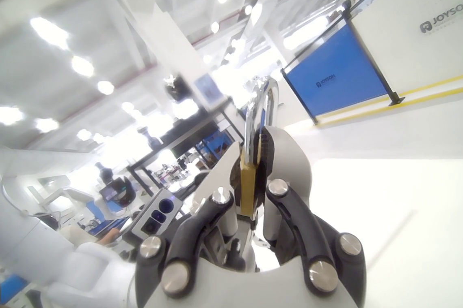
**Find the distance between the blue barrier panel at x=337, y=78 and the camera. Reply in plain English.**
Roughly 2.53 meters from the viewpoint.

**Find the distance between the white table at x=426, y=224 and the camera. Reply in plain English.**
Roughly 0.31 meters from the viewpoint.

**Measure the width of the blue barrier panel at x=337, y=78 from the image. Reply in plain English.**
Roughly 0.86 meters.

